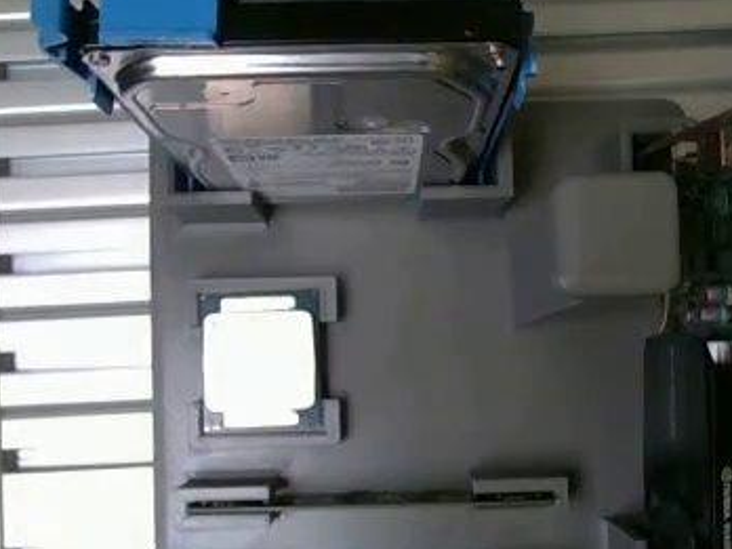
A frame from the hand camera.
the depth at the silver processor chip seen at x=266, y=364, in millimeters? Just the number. 316
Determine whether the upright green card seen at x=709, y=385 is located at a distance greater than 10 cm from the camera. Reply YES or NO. YES
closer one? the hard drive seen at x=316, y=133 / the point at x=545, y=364 hard drive seen at x=316, y=133
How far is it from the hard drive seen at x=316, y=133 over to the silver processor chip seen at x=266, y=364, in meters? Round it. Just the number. 0.11
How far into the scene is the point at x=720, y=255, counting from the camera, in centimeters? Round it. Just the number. 26
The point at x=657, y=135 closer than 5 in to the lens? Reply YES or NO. NO
